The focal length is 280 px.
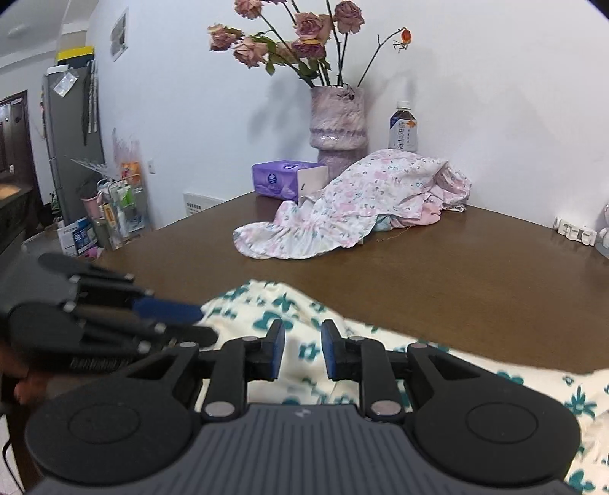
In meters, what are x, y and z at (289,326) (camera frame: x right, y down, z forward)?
(-0.010, 0.049, 0.201)

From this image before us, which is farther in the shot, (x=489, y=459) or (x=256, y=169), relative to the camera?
(x=256, y=169)

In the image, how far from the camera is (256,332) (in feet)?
0.637

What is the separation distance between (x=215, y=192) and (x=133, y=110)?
959mm

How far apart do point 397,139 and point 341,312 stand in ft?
1.424

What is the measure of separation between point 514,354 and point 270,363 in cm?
23.4

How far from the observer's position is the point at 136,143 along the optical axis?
1463 millimetres

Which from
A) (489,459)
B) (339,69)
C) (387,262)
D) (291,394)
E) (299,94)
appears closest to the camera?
(489,459)

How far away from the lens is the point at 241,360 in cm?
7.9

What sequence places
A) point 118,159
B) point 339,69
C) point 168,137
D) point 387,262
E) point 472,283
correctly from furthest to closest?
point 118,159 → point 168,137 → point 339,69 → point 387,262 → point 472,283

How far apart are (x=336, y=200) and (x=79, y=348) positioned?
406 mm

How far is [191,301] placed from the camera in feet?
0.959

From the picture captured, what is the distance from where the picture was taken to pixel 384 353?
0.085m

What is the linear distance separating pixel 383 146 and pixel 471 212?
266mm

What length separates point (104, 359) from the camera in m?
0.113

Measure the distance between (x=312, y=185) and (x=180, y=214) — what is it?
107.3cm

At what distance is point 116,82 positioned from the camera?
4.655 feet

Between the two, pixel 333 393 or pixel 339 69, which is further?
pixel 339 69

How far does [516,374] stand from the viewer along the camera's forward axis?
153mm

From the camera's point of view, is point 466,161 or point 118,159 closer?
point 466,161

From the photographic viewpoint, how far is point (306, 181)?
0.542 meters

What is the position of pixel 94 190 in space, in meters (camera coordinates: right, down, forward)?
(-1.655, -0.535, 1.765)

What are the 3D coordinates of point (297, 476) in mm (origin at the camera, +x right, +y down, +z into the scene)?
(-1, 35, 36)
